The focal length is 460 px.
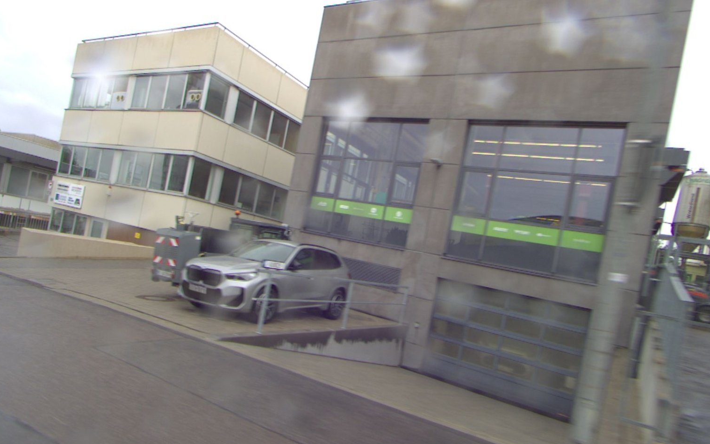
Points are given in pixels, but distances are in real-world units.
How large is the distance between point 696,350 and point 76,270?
1399 centimetres

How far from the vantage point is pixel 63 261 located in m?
13.5

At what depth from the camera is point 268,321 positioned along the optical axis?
28.4 ft

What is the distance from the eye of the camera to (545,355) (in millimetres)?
10786

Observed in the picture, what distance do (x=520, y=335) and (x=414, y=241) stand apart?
140 inches

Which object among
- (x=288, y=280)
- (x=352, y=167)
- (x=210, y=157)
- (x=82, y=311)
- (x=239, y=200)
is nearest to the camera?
(x=82, y=311)

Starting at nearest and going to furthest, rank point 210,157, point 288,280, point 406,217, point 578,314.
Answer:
point 288,280, point 578,314, point 406,217, point 210,157

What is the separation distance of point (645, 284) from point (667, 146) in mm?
8341

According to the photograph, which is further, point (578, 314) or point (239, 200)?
point (239, 200)

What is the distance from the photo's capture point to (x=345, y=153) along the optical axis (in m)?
14.6

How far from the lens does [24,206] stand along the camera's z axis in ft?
107

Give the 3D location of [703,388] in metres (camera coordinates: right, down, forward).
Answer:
(4.41, 2.04, 5.86)

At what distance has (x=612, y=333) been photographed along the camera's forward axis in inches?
143

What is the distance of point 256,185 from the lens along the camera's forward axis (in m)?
24.6

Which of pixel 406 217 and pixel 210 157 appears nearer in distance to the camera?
pixel 406 217

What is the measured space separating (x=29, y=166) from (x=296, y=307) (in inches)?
1277

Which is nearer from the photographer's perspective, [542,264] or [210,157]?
[542,264]

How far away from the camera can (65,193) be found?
2202cm

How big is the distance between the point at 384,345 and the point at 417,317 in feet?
5.04

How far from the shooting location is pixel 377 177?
19064mm

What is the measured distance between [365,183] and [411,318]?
766cm

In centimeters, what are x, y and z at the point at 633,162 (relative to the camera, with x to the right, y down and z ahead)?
(217, -44, 371)

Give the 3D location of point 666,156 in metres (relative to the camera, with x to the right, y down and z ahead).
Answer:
(2.24, -0.44, 3.43)
